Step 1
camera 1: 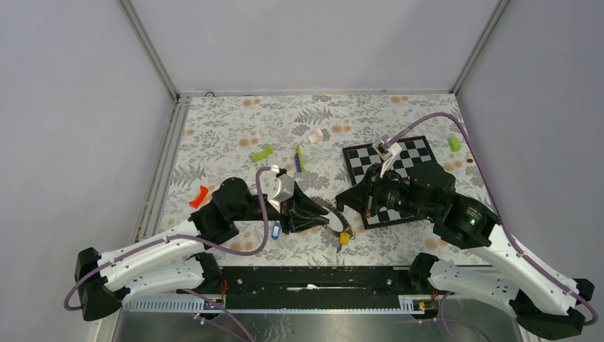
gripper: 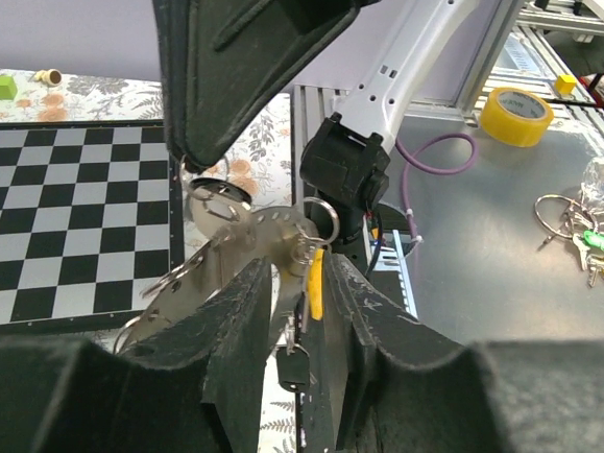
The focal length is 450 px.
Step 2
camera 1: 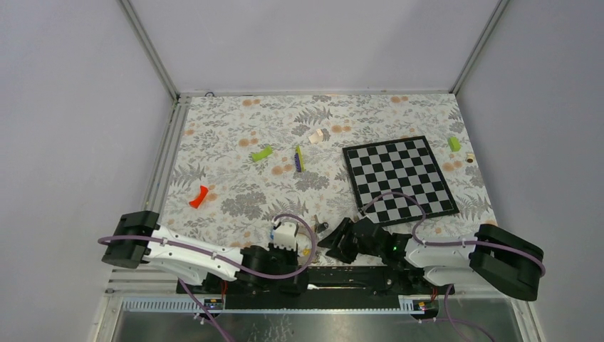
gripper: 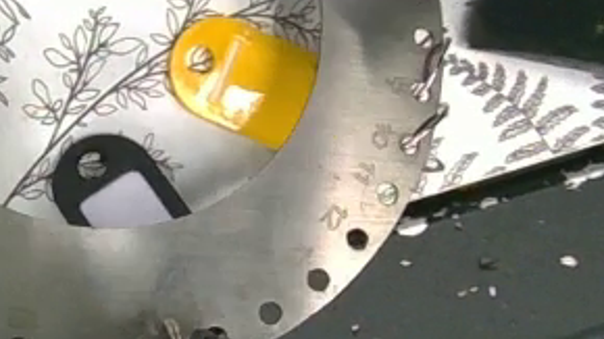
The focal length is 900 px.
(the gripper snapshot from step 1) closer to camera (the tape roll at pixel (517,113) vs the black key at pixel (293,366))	The black key
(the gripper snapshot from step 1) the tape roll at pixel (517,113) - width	4.0 inches
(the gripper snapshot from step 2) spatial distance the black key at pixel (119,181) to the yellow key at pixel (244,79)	1.3 inches
